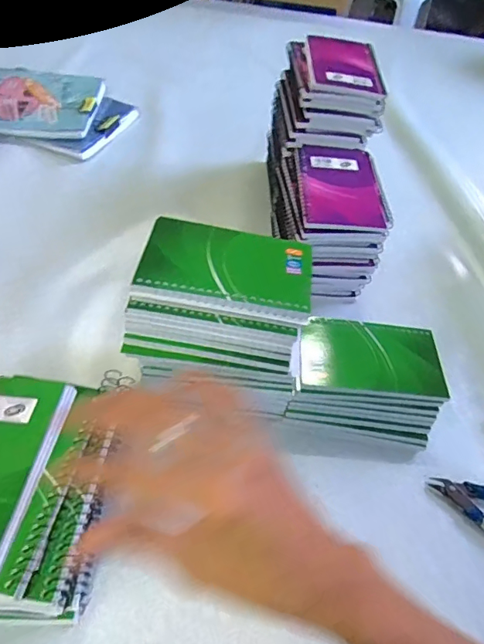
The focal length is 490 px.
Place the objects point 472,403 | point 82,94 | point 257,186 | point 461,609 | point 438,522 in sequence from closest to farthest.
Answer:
point 461,609 < point 438,522 < point 472,403 < point 257,186 < point 82,94

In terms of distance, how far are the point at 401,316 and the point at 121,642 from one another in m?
0.41

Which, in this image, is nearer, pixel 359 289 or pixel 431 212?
pixel 359 289

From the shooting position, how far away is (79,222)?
60.7 centimetres

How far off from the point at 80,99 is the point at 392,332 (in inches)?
22.53

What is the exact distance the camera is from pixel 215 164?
2.301ft

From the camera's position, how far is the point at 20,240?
574 millimetres

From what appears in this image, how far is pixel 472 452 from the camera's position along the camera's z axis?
457 millimetres

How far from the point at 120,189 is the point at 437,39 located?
0.77 metres

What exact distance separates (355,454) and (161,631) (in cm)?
20.6

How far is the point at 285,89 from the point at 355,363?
1.228 feet

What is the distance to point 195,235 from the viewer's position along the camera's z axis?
396 mm

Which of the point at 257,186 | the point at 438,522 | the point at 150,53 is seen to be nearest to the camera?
the point at 438,522

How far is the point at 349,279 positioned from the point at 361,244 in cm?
5.1

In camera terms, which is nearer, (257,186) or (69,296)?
(69,296)

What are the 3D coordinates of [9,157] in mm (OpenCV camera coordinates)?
(-314, -222, 662)

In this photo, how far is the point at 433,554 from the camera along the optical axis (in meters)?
0.39

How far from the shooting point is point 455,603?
1.224 feet

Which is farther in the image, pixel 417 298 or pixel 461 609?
pixel 417 298

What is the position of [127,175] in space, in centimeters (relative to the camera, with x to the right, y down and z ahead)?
(-16.0, -20.5, 68.7)

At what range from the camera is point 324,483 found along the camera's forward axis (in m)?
0.42

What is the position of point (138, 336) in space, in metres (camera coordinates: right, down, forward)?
(-0.080, 0.011, 0.378)

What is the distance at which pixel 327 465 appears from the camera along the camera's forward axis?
42.7 cm
